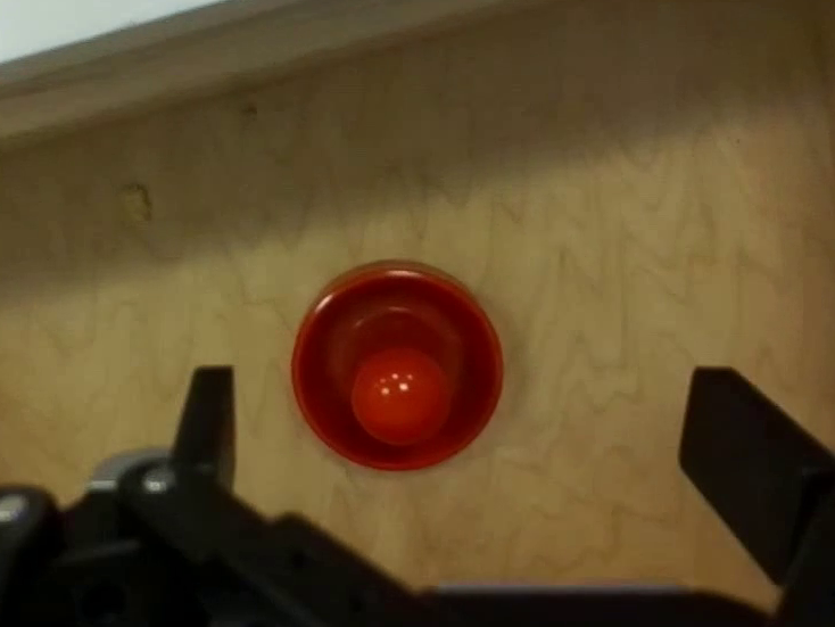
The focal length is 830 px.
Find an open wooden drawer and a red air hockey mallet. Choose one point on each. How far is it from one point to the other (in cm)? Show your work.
Open wooden drawer: pixel (613, 291), depth ≈ 30.7 cm
Red air hockey mallet: pixel (399, 394), depth ≈ 27.0 cm
Gap across the image ≈ 9.0 cm
Depth gap = 30.7 - 27.0 = 3.7 cm
Distance = √(gap across the image² + depth gap²) = √(9.0² + 3.7²) = 9.7 cm
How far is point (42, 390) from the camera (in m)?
0.328
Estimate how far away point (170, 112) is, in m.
0.303
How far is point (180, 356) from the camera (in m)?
0.322
